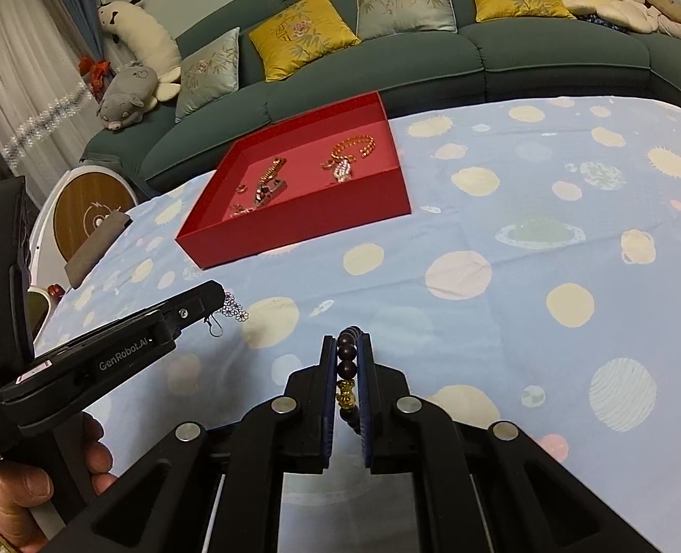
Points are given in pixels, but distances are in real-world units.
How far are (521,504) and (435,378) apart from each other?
0.133 metres

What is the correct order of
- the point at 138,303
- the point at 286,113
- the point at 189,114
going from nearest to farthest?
the point at 138,303 → the point at 286,113 → the point at 189,114

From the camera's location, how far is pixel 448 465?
0.183 feet

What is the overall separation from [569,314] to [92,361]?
0.245 meters

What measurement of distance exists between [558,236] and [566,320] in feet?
0.245

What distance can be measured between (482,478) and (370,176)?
0.224 meters

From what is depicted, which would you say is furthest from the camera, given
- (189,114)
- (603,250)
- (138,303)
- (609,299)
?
(189,114)

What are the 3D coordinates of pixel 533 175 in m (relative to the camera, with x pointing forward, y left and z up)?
(0.246, -0.183, 0.094)

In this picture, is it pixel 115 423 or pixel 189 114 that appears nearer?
pixel 115 423

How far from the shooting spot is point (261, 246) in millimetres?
303

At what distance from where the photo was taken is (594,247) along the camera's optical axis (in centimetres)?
17.7

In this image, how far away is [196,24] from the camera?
1.201 metres

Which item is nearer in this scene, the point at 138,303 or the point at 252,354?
the point at 252,354

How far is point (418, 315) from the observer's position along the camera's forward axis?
0.670ft

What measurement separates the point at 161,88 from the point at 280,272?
1.617 metres

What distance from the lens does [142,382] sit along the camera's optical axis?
25.2 cm

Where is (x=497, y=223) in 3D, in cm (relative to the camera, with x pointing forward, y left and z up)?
(22.7, -12.6, 4.2)

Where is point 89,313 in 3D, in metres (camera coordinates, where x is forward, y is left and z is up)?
(0.392, 0.412, -0.066)

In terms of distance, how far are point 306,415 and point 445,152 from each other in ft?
1.049

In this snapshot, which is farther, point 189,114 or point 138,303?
point 189,114

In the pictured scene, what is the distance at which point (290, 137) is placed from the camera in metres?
0.448

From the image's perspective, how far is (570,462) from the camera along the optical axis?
10.8cm

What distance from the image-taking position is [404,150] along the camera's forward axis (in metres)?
0.345
